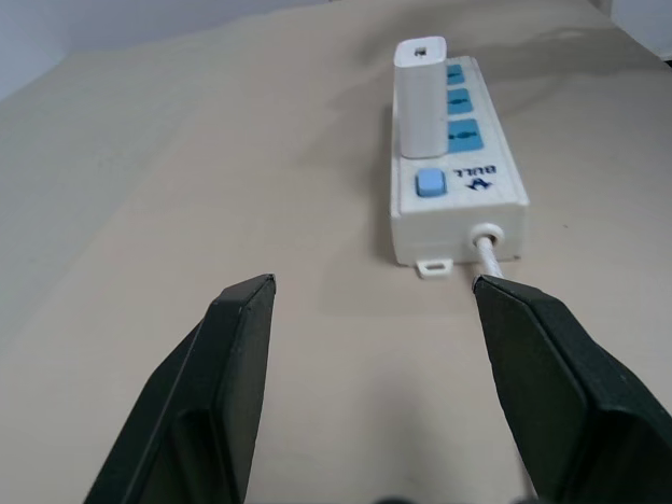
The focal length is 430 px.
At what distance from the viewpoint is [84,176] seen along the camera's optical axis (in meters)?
0.365

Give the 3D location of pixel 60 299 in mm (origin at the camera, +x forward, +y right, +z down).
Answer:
(246, -162, 28)

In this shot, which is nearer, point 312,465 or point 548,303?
point 548,303

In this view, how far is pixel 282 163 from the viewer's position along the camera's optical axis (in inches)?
12.09

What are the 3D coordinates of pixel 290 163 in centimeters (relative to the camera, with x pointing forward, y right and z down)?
(30.5, -3.3, -6.4)

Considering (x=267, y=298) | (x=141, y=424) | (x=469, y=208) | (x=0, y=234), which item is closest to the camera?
(x=141, y=424)

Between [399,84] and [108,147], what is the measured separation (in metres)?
0.325

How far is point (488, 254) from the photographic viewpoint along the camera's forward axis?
185mm

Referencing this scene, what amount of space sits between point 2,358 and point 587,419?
0.885 ft

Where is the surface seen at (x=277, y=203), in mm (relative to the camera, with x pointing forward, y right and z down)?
(271, -37, -31)

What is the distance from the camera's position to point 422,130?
0.201 meters

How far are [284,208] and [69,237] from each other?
16.0 centimetres

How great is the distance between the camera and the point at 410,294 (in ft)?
0.656

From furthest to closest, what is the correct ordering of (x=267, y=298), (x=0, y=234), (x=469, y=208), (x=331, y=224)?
1. (x=0, y=234)
2. (x=331, y=224)
3. (x=469, y=208)
4. (x=267, y=298)

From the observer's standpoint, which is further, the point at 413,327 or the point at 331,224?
the point at 331,224

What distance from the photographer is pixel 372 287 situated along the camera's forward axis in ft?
0.678

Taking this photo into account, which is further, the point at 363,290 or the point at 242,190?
the point at 242,190

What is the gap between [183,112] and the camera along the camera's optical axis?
16.67 inches

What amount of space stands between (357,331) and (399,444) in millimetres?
53

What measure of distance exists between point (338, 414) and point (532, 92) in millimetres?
281

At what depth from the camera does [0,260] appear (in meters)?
0.292

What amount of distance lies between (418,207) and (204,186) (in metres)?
0.180

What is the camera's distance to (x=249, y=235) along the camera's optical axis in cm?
25.2
